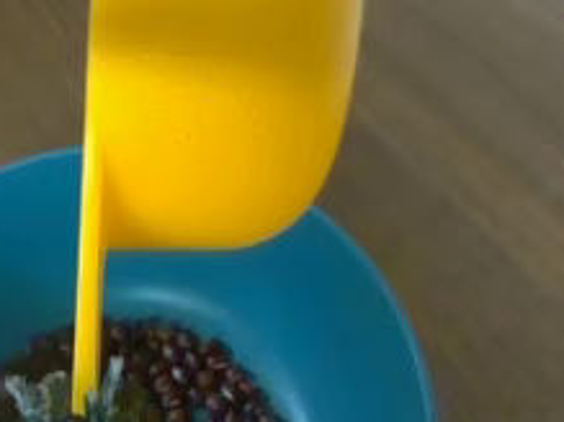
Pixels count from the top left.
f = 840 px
1. does the spot at (37, 88) exceed 100 centimetres in distance from the camera
No.
2. does the spot at (45, 27) exceed 30 centimetres in distance from the camera
Yes.
3. does the spot at (142, 70) exceed 22 centimetres in distance from the camera
No.
4. does the spot at (202, 407) exceed 17 centimetres in distance from the camera
Yes.
5. does the spot at (498, 333) exceed 20 centimetres in distance from the camera
Yes.
6. does the spot at (173, 3) exceed 20 centimetres in distance from the camera
No.
7. Tell me the distance from the viewpoint to the spot at (500, 124).
Relative to the camera, the spot at (500, 124) sits at a depth of 42.6 centimetres.
